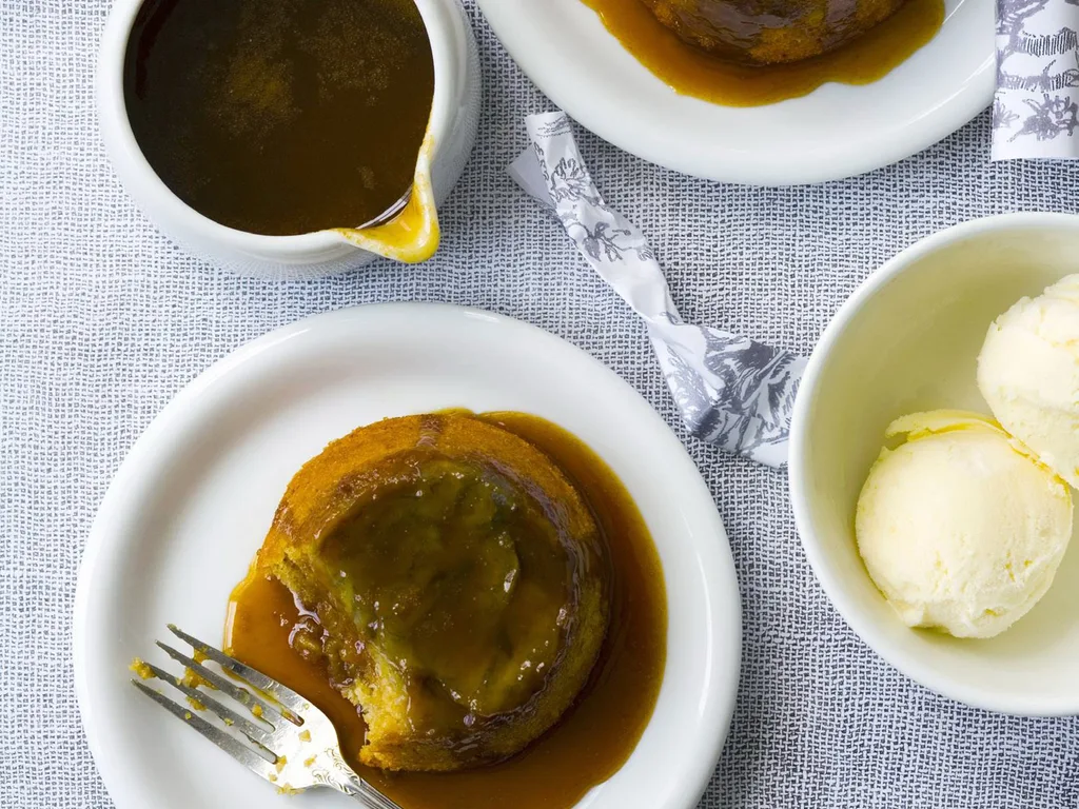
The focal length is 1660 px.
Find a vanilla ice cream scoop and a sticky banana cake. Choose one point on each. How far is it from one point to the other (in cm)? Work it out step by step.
Vanilla ice cream scoop: at (960, 525), depth ≈ 37.4 cm
Sticky banana cake: at (443, 585), depth ≈ 38.2 cm
Offset across the image ≈ 11.8 cm
Depth offset = 38.2 - 37.4 = 0.8 cm
Total distance = √(offset across the image² + depth offset²) = √(11.8² + 0.8²) = 11.8 cm
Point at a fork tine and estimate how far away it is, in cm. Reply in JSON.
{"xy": [215, 733], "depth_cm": 40.6}
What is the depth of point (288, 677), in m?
0.412
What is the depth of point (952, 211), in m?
0.416
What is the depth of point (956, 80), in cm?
40.5
